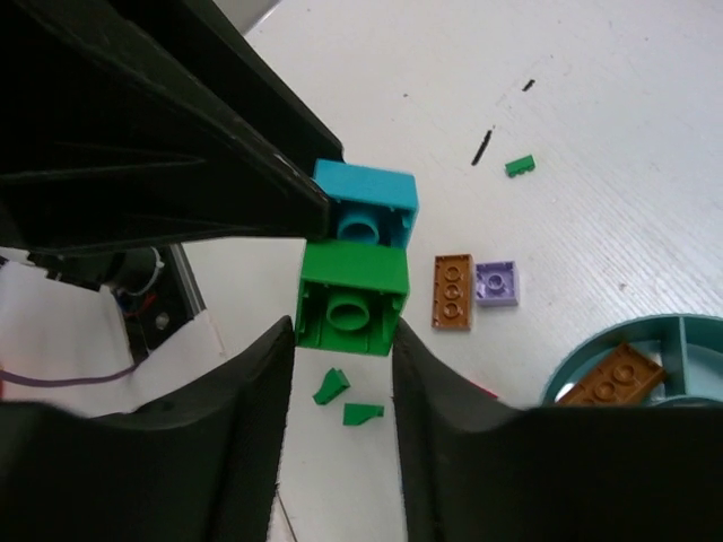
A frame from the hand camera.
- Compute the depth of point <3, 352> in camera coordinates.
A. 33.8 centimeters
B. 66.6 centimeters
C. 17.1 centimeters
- B.
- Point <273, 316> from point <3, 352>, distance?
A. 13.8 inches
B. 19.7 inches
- B.
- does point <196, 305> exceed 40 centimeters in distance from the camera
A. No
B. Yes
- B.
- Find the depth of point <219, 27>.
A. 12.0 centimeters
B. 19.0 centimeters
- A.
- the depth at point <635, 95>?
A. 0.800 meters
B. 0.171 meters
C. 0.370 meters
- C.
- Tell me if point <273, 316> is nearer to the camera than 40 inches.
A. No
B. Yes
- B.
